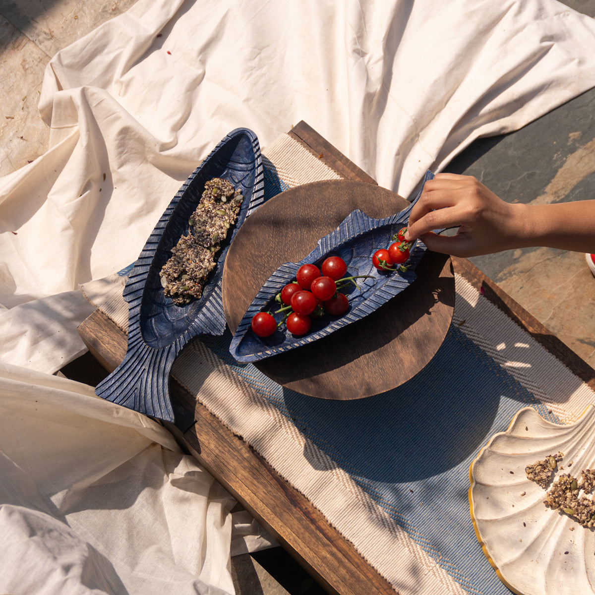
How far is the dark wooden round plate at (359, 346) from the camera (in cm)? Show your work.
Endpoints: (222, 294), (455, 294)
Real size: about 27.7 cm
Size in the image = 455 - 222 = 233 px
Focal length: about 850 px
Distance from the camera = focal length * real size / size in the image = 850 * 27.7 / 233 = 101.1 cm
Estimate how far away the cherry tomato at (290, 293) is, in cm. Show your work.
Endpoints: (298, 283), (283, 302)
Real size: about 2.8 cm
Size in the image = sqrt((298 - 283)^2 + (302 - 283)^2) = 24 px
Distance from the camera = focal length * real size / size in the image = 850 * 2.8 / 24 = 99.2 cm
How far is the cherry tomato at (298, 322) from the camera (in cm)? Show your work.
Endpoints: (286, 324), (311, 324)
Real size: about 2.9 cm
Size in the image = 311 - 286 = 25 px
Distance from the camera = focal length * real size / size in the image = 850 * 2.9 / 25 = 98.6 cm
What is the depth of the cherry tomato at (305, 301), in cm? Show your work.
Endpoints: (290, 303), (316, 303)
Real size: about 3.0 cm
Size in the image = 316 - 290 = 26 px
Distance from the camera = focal length * real size / size in the image = 850 * 3.0 / 26 = 98.1 cm
